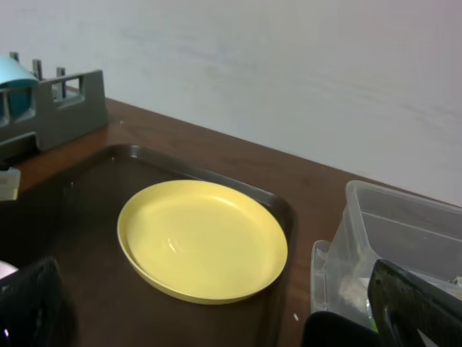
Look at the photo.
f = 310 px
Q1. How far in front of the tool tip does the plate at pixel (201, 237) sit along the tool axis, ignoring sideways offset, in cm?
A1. about 22.0 cm

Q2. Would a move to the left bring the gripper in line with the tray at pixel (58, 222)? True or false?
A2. true

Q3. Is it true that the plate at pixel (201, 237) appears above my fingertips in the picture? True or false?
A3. true

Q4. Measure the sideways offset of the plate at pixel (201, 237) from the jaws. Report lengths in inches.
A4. left 0.5 in

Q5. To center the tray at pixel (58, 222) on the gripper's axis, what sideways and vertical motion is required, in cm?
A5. left 16.7 cm and down 11.8 cm

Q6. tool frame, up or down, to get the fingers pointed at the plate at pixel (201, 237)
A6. down

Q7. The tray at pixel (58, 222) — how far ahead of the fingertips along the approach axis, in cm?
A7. about 21.1 cm

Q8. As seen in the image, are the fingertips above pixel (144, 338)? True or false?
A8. true

